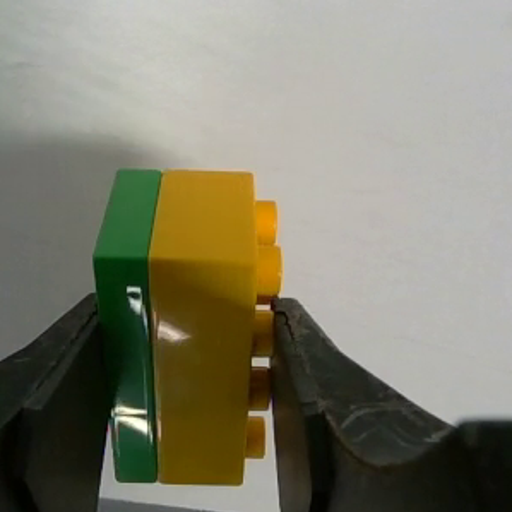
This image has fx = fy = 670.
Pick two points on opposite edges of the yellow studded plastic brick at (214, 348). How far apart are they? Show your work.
True span ≈ 6.8 cm
Edge pixels: (214, 173), (214, 483)
Span in the image = 483 - 173 = 310 px
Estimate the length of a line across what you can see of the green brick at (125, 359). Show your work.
True span ≈ 6.7 cm
Edge pixels: (124, 482), (128, 170)
Span in the image = √((128 - 124)² + (482 - 170)²) = 312 px
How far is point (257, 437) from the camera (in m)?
0.143
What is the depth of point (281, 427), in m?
0.118
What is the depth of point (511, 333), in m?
0.261
